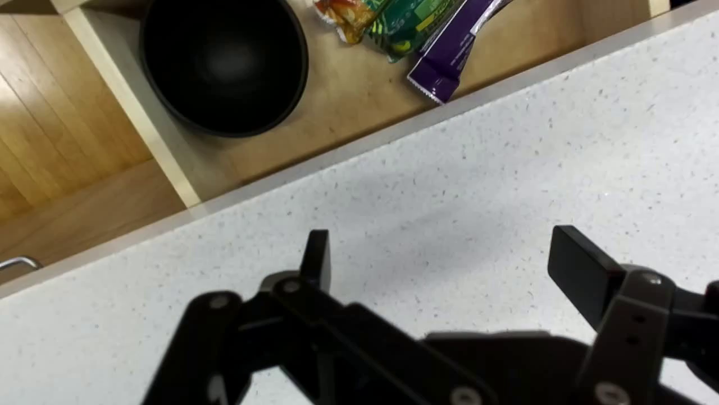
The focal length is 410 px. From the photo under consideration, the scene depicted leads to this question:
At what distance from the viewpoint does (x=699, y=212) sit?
0.842 feet

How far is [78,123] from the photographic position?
1.08 m

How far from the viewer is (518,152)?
0.24m

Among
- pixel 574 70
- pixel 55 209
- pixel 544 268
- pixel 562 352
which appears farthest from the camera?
pixel 55 209

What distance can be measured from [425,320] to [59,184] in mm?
1248

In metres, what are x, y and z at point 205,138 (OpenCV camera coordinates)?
(-0.140, -0.053, 0.365)

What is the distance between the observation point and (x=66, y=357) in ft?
0.95

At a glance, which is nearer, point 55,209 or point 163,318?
point 163,318

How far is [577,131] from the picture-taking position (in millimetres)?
234

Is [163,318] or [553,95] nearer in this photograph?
[553,95]

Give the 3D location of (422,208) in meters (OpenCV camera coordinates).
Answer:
(0.036, 0.007, 0.252)

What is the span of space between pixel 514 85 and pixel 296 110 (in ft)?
0.68

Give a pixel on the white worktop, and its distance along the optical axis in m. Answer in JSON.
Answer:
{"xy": [422, 179], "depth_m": 0.244}

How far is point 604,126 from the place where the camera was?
234 millimetres

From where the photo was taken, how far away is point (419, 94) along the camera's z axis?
1.232ft

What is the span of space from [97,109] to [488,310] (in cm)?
114.9

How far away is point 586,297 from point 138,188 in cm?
69.8

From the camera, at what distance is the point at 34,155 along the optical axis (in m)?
1.12
